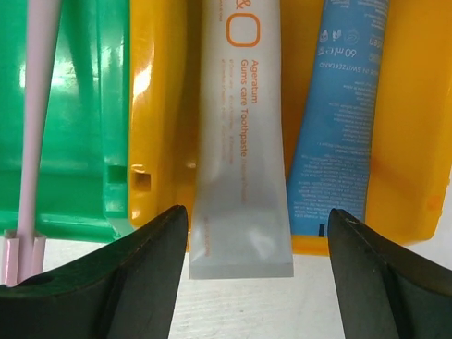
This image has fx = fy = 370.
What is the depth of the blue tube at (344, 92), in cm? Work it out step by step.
Real size ≈ 2.9 cm
Endpoints: (310, 88), (375, 96)
Size in pixels = √((375 - 310)² + (96 - 88)²) = 65 px
Depth = focal length × real size / size in pixels = 370 × 2.9 / 65 = 16.5 cm
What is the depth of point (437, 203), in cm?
14.2
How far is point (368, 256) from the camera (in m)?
0.095
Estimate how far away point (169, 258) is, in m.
0.122
